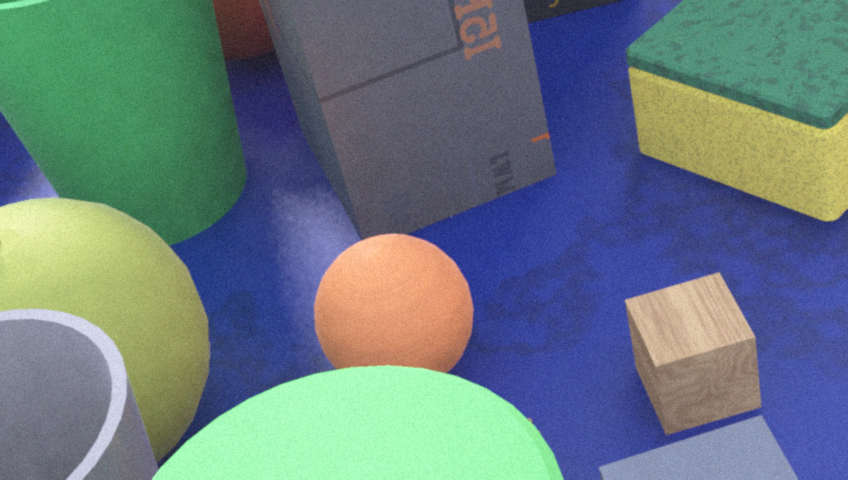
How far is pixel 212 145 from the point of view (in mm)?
461

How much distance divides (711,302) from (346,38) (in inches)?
4.87

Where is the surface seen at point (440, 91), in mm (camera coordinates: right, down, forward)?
(5, -43, 425)

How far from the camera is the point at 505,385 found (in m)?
0.395

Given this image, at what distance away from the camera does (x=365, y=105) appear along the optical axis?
419 mm

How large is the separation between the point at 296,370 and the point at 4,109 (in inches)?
4.77

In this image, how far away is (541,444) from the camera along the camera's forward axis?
0.225m

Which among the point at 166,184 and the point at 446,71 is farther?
the point at 166,184

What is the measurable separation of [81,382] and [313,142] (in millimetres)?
182

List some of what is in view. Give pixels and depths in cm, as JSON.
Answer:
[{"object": "ball", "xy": [393, 306], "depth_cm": 37.2}]

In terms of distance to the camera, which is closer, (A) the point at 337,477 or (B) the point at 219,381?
(A) the point at 337,477

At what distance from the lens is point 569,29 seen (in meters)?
0.519

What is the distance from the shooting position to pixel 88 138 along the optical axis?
0.436 m

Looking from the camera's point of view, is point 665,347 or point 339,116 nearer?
point 665,347

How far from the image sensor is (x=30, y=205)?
1.235ft

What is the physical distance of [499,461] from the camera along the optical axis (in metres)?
0.223

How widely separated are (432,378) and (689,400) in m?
0.141

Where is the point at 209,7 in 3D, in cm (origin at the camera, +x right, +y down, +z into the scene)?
(-6.6, -7.1, 44.6)
